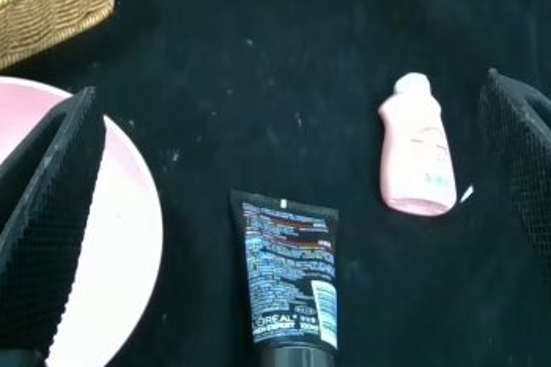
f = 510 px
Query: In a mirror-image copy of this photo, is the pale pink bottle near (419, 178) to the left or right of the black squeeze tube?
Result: left
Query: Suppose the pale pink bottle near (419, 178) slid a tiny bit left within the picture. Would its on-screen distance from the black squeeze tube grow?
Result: no
